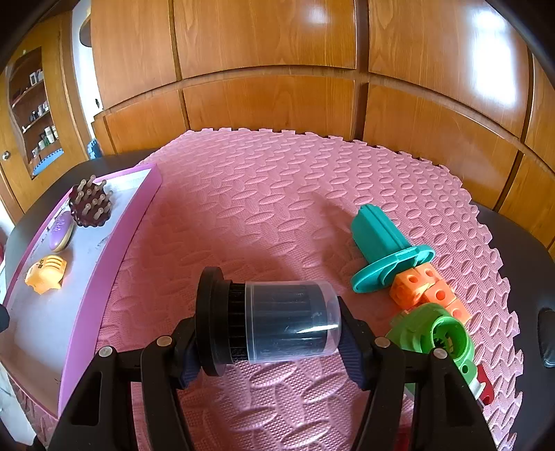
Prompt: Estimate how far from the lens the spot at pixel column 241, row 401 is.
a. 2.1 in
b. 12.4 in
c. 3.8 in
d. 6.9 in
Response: c. 3.8 in

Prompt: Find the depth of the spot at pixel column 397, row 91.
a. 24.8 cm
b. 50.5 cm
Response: a. 24.8 cm

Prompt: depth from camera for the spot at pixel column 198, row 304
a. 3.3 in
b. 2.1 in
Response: a. 3.3 in

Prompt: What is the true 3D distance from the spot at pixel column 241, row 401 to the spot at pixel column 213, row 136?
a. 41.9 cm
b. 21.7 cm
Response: a. 41.9 cm

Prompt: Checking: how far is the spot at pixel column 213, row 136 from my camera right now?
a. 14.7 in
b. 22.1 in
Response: a. 14.7 in

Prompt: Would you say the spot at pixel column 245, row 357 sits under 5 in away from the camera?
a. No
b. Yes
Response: b. Yes

